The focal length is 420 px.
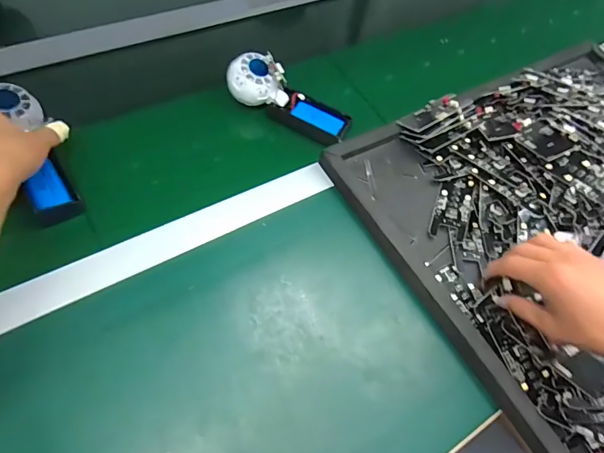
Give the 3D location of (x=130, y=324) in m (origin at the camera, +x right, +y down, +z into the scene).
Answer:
(-0.160, 0.091, 0.390)

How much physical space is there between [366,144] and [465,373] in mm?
277

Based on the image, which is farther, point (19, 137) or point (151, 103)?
point (151, 103)

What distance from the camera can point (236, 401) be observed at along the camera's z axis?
0.384 metres

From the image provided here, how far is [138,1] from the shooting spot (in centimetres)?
78.5

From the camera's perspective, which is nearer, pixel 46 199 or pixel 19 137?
pixel 19 137

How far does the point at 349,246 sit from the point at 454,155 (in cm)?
18.8

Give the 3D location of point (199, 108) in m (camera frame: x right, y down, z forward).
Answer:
(-0.152, -0.174, 0.623)

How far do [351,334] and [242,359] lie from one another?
0.112 metres

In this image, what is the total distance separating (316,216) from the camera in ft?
1.607

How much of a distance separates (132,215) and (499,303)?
1.507 ft

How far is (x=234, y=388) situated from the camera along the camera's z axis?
0.388 metres

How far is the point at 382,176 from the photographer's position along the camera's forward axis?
516 mm

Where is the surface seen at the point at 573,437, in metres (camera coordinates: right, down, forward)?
(0.252, 0.196, 0.391)

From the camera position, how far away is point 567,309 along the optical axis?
0.347 metres

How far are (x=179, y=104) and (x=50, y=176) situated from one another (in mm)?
224

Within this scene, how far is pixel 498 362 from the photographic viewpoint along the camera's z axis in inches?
16.15

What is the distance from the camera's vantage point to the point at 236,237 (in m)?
0.458

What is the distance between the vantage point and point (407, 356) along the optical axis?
1.404 ft

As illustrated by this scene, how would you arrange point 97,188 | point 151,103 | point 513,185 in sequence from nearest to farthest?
1. point 513,185
2. point 97,188
3. point 151,103

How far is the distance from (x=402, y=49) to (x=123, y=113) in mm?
879

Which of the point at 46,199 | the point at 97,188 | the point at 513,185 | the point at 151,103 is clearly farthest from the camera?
the point at 151,103

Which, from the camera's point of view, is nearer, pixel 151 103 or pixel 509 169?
pixel 509 169
